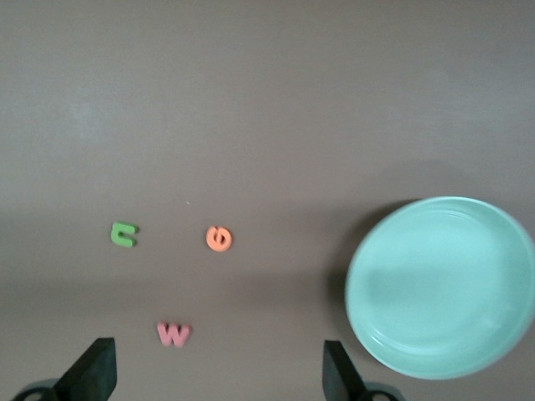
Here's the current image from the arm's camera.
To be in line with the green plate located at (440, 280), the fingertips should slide twenty-two centimetres to the right.
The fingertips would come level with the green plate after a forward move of twenty-one centimetres.
